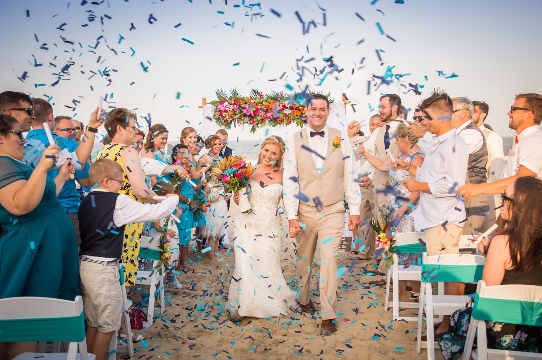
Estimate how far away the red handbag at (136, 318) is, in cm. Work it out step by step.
Edge pixels: (134, 307), (137, 329)
Real size ~ 26.1 cm
Apparent size = sqrt((137 - 134)**2 + (329 - 307)**2) = 22 px
Focal length ~ 380 px
Distance from the camera = focal length * real size / apparent size = 380 * 26.1 / 22 = 450.8 cm
